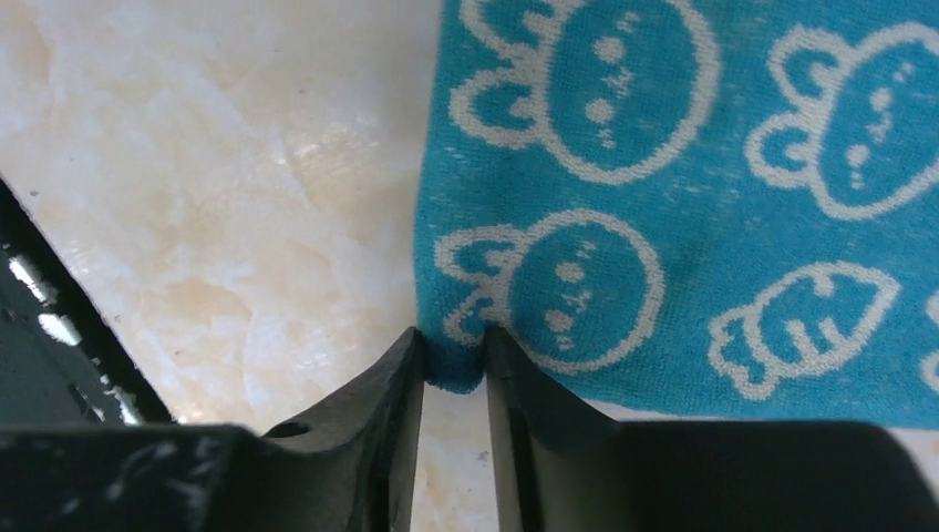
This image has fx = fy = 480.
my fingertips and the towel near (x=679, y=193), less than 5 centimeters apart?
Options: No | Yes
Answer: No
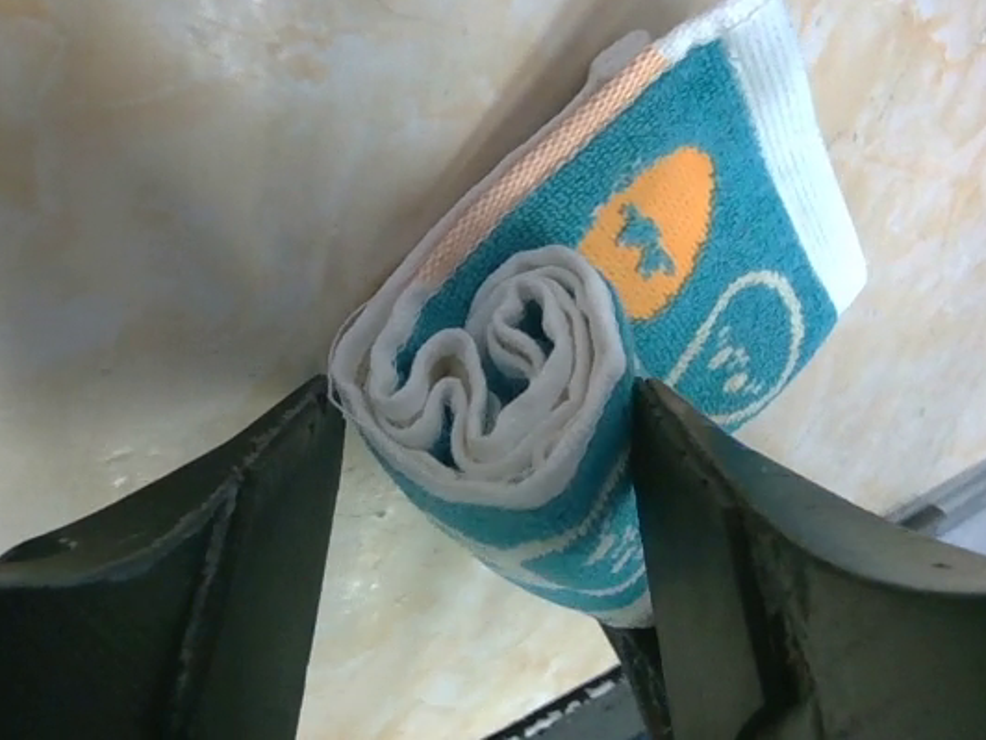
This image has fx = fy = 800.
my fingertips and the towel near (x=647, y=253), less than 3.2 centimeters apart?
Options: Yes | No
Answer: No
